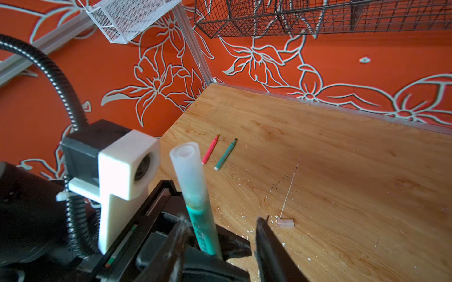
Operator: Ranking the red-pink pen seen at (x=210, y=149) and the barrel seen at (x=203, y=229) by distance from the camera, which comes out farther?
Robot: The red-pink pen.
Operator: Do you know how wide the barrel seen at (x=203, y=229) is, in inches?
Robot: 0.6 in.
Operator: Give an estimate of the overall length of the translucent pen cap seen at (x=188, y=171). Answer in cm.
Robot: 3.8 cm.
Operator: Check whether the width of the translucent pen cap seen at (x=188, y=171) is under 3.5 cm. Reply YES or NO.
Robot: YES.
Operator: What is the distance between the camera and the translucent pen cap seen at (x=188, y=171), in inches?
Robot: 3.4 in.
